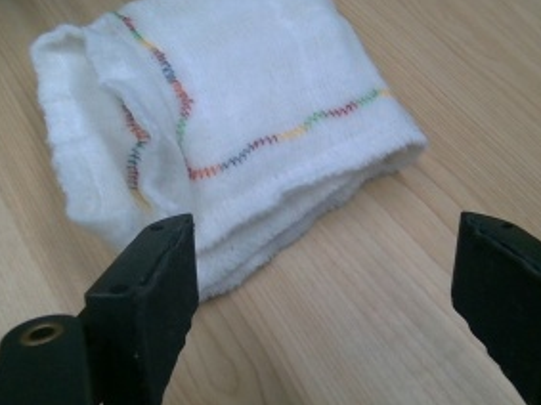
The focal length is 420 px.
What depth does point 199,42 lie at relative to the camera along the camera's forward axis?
18.4cm

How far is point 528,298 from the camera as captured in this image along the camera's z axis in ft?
0.23

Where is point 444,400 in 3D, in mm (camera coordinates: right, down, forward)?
(66, 75, 153)

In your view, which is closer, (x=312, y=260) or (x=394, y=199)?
(x=312, y=260)

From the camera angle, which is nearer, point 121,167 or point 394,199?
point 121,167

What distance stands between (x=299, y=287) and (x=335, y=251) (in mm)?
23

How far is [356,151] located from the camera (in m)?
0.17

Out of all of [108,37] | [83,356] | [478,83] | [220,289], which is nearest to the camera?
[83,356]

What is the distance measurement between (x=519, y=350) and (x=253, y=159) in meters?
0.12

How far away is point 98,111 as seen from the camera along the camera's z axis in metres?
0.17

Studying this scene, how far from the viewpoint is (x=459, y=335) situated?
0.544ft

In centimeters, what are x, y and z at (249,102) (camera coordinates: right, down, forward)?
(-0.9, -4.3, 17.9)

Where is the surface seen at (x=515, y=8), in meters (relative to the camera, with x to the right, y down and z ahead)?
(0.174, -0.138, 0.287)

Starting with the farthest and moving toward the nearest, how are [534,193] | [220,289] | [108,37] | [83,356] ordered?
[534,193] → [108,37] → [220,289] → [83,356]

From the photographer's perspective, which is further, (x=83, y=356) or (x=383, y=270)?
(x=383, y=270)

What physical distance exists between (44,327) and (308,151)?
4.98 inches

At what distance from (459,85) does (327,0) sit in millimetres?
96

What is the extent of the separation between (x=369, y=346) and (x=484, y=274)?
0.09m

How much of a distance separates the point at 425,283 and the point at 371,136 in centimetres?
6.7

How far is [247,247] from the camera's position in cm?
16.2

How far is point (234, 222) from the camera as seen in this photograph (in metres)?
0.16

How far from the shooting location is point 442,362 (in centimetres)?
15.9

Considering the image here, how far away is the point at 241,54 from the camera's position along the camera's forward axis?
18.4 cm
